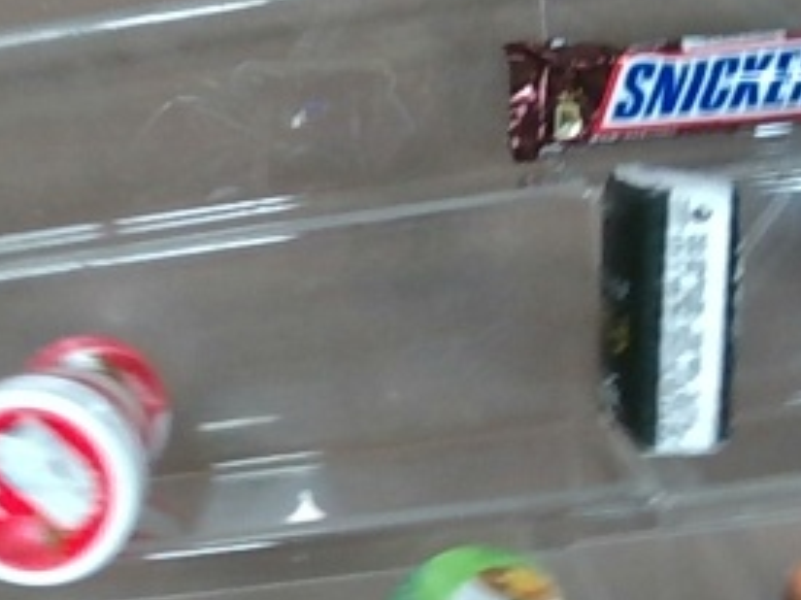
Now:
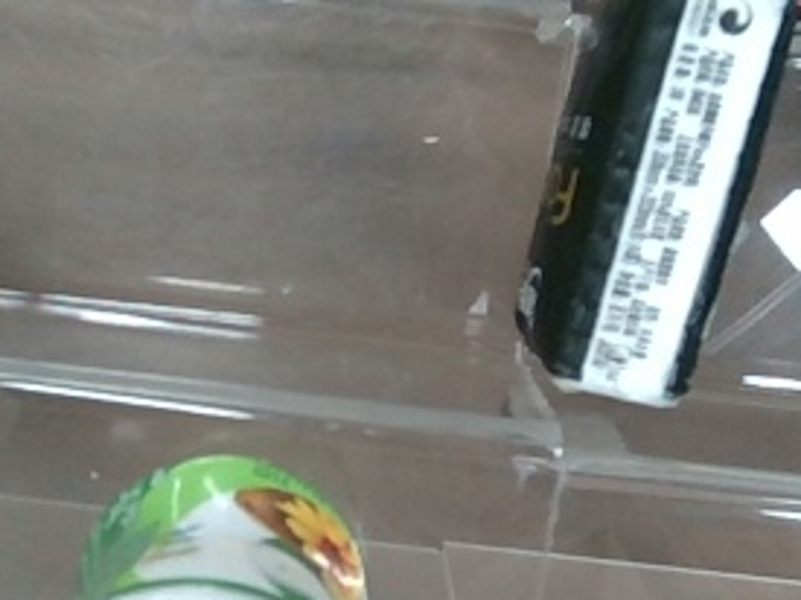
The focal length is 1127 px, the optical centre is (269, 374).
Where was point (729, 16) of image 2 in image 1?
[698, 211]
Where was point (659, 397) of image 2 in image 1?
[711, 446]
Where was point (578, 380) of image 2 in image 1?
[655, 450]
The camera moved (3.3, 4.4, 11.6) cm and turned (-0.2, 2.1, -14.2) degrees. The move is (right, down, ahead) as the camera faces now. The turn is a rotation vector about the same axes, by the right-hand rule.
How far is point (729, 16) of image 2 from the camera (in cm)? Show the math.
In image 1: (698, 211)
Lens distortion: small
With the camera's turn undone = (698, 211) rotated by (0.2, -2.1, 14.2) degrees = (679, 313)
Parallax in y = 313 - 16 = 297 px
Pixels from centre = 313 - 374 = -61 px
Depth = (focal length · move down - pixels from centre · move ahead) / parallax = (1127 · 4.4 - (-61) · 11.6) / 297 = (4958.8 - (-707.6)) / 297 = 5666.4 / 297 = 19.1 cm
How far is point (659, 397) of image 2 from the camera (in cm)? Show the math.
In image 1: (711, 446)
Lens distortion: small
With the camera's turn undone = (711, 446) rotated by (0.2, -2.1, 14.2) degrees = (634, 541)
Parallax in y = 541 - 397 = 144 px
Pixels from centre = 541 - 374 = 167 px
Depth = (focal length · move down - pixels from centre · move ahead) / parallax = (1127 · 4.4 - 167 · 11.6) / 144 = (4958.8 - 1937.2) / 144 = 3021.6 / 144 = 21.0 cm
